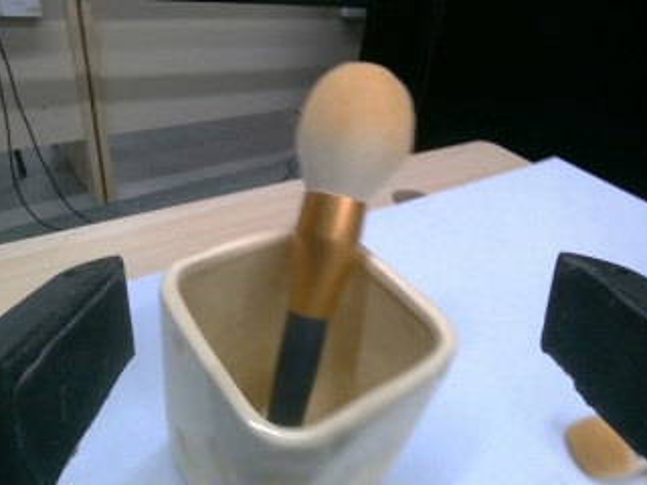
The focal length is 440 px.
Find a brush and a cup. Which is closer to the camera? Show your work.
Brush: pixel (356, 122), depth ≈ 14.7 cm
Cup: pixel (389, 334), depth ≈ 17.3 cm
Compare the depths: 14.7 < 17.3
Answer: brush
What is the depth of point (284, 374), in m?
0.17
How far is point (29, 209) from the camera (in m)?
1.38
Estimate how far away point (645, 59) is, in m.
0.93
